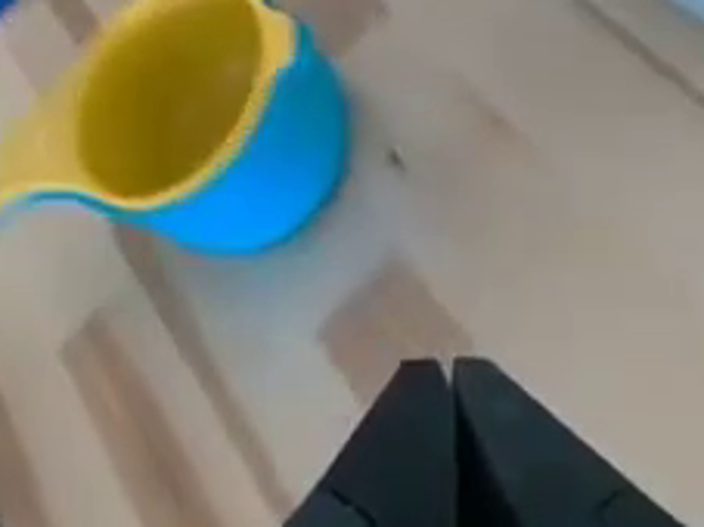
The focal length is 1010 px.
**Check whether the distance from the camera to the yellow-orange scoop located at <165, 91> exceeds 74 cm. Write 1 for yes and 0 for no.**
0

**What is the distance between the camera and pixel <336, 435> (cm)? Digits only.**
31

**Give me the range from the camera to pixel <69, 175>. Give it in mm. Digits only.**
319

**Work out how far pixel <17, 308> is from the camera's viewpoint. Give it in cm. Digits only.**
40

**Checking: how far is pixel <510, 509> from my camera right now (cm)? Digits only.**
7

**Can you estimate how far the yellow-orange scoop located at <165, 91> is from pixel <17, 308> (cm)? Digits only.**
12

